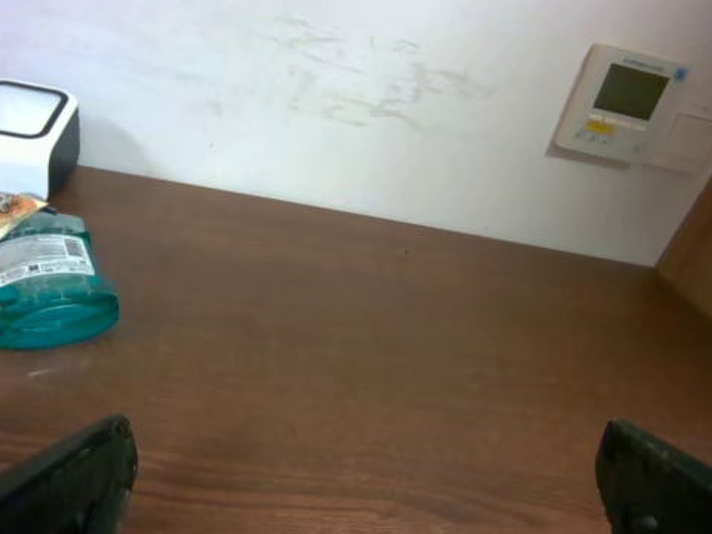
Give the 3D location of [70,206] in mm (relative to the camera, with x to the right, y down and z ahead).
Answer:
(-290, -61, 492)

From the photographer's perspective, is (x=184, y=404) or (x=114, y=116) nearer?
(x=184, y=404)

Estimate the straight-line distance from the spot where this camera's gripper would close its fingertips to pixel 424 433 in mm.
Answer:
253

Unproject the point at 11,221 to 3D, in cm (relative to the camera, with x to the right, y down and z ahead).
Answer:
(-25.1, -3.3, 35.2)

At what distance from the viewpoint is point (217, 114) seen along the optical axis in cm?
57.0

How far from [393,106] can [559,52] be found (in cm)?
20.7

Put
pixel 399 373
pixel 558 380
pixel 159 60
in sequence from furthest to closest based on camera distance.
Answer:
1. pixel 159 60
2. pixel 558 380
3. pixel 399 373

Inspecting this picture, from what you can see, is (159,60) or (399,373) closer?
(399,373)

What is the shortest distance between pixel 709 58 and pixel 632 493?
27.51 inches

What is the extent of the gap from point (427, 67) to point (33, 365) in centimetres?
48.6

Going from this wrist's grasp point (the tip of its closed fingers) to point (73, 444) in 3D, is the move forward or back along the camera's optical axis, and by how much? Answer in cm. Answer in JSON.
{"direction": "back", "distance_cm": 1.7}

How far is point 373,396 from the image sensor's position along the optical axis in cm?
35.1

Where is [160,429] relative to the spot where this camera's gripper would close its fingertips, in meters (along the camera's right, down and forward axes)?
(-0.118, 0.062, 0.194)

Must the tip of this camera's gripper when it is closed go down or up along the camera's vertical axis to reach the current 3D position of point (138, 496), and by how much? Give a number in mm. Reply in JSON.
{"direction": "down", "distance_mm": 84}

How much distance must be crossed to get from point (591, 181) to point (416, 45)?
30.6 cm

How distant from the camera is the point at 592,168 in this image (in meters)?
0.641

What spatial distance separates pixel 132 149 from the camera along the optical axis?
0.582 meters

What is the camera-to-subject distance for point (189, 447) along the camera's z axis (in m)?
0.282

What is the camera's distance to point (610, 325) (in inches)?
20.94

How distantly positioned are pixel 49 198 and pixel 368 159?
1.154 feet

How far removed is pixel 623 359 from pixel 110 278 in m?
0.486

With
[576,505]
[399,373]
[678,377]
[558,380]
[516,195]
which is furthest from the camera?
[516,195]

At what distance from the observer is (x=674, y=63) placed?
1.898 feet

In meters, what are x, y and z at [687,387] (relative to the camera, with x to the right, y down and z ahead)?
(0.323, 0.118, 0.459)

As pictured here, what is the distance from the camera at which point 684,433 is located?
397 mm

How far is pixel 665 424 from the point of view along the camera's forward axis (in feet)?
1.313

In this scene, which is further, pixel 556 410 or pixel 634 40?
pixel 634 40
